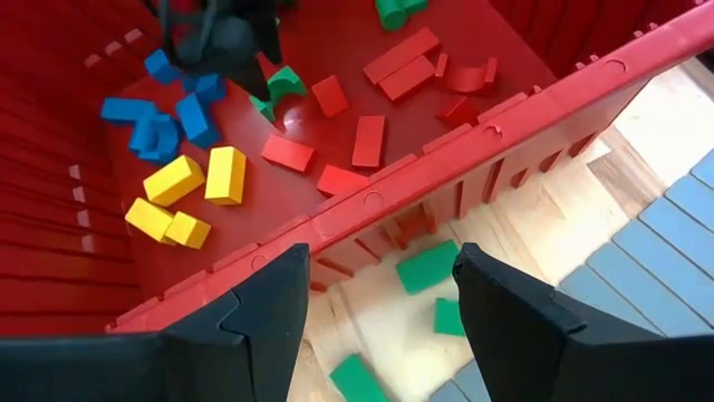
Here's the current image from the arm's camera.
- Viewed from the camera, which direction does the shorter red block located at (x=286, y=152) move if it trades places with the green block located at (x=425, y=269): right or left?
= right
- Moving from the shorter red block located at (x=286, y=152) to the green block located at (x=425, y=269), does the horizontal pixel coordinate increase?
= yes
